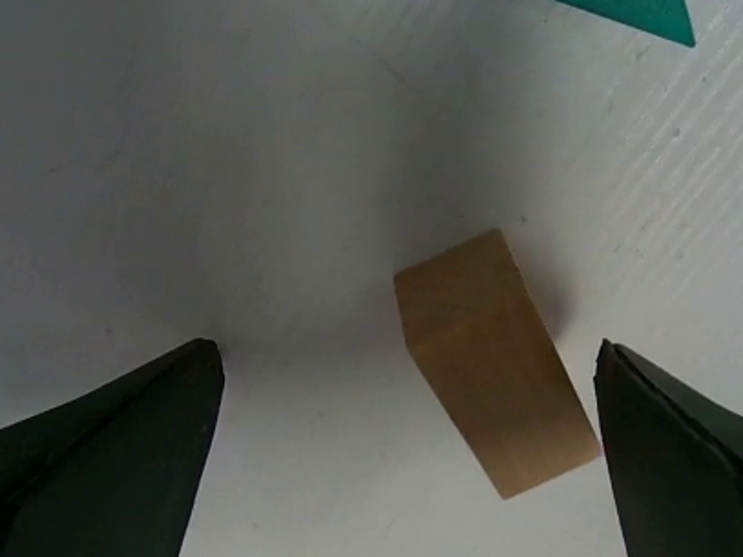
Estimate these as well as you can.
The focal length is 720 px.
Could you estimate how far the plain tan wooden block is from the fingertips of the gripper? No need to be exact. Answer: About 24 millimeters
